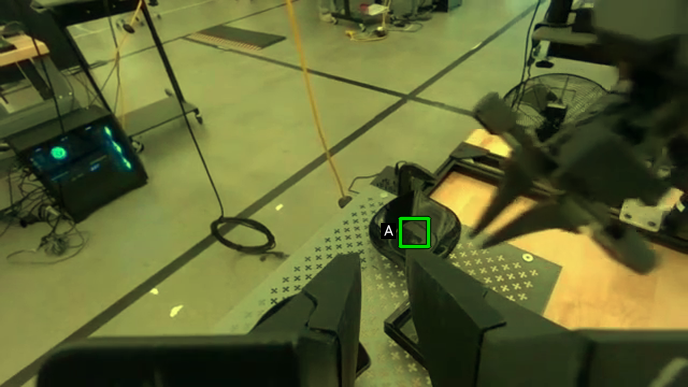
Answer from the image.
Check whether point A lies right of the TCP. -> yep
